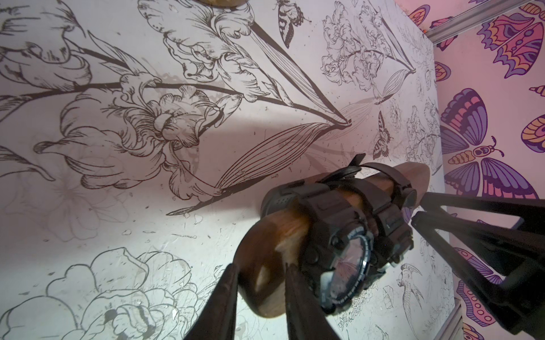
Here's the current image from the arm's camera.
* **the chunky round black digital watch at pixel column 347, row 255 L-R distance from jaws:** Right by 4.5 centimetres.
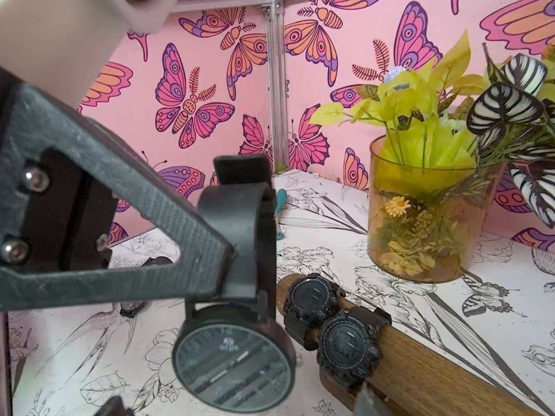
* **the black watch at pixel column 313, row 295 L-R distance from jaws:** Right by 7.3 centimetres.
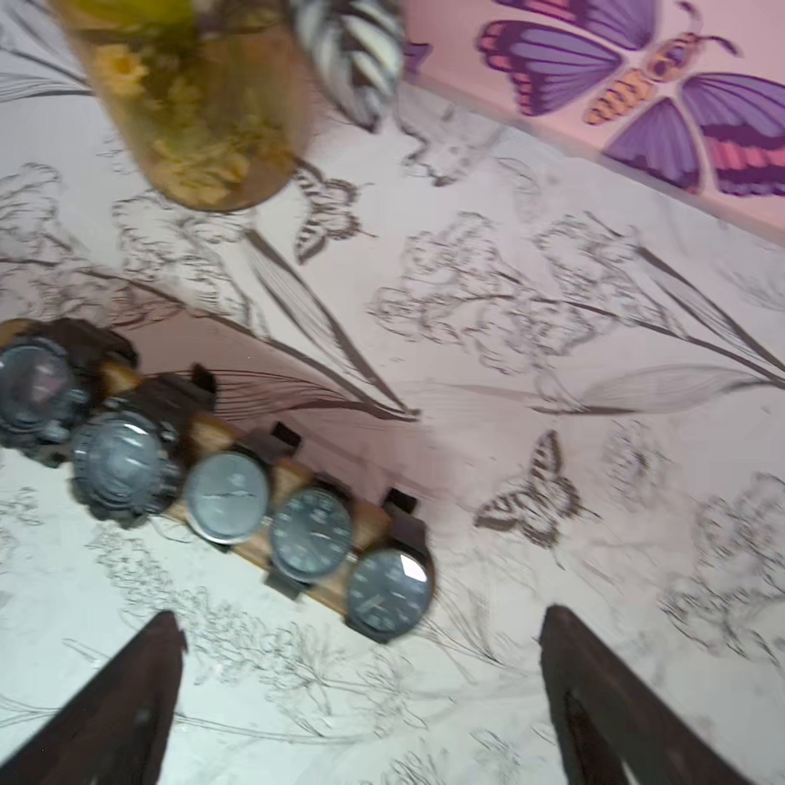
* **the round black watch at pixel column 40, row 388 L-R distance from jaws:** Left by 14.9 centimetres.
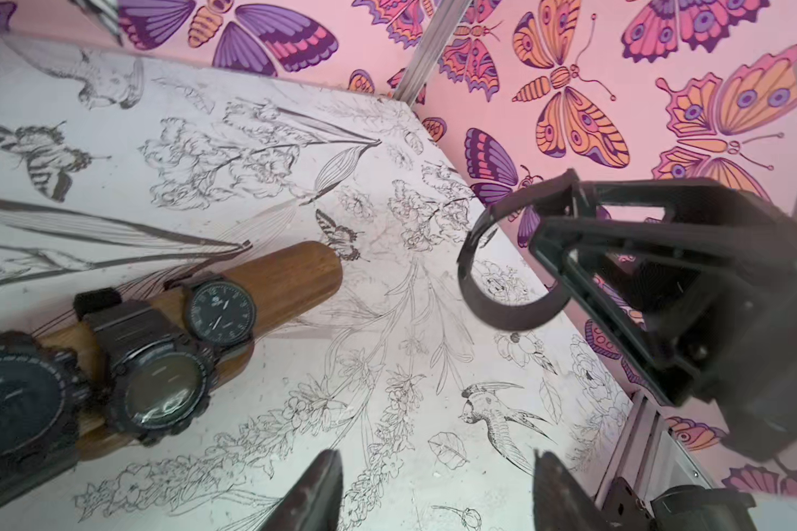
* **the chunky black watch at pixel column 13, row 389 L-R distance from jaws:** Left by 18.4 centimetres.
